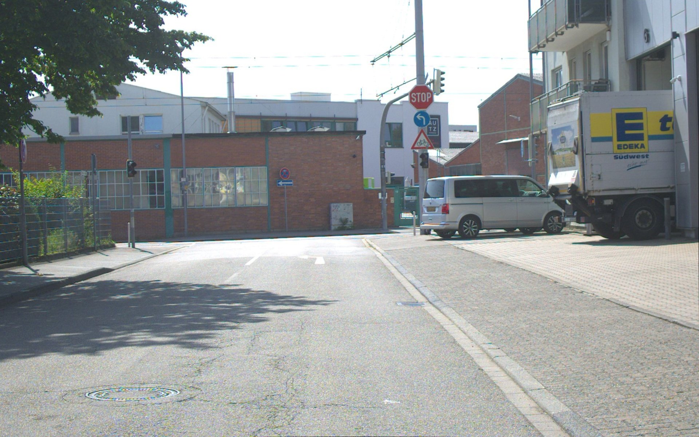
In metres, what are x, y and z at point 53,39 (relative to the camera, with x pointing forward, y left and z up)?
(20.66, 4.86, 2.86)

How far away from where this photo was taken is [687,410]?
8.21 meters

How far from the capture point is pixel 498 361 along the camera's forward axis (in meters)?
11.5

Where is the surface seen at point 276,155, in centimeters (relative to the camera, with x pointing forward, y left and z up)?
(6358, 358, 298)

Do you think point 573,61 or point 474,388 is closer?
point 474,388

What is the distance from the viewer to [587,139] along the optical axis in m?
30.2

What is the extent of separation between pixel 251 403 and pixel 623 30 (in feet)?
91.7

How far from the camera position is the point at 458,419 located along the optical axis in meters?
8.52

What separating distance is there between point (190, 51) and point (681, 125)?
12.9 meters

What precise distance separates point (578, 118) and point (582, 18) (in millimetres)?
5284

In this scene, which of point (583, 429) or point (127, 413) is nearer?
point (583, 429)

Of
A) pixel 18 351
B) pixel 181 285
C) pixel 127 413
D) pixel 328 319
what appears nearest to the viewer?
pixel 127 413

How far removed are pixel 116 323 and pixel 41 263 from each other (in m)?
14.3

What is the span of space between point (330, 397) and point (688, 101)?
73.4ft

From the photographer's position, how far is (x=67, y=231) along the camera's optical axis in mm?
33384

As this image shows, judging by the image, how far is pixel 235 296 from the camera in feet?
63.4

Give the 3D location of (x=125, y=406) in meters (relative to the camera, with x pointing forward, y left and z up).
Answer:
(9.01, 1.60, -1.38)

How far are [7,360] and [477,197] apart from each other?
27.6 meters

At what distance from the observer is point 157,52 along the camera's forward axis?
22987mm

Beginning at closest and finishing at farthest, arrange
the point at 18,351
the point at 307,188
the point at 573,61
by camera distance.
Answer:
the point at 18,351 < the point at 573,61 < the point at 307,188

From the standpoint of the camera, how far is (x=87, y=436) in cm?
794

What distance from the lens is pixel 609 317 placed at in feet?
46.2

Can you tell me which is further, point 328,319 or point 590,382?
point 328,319
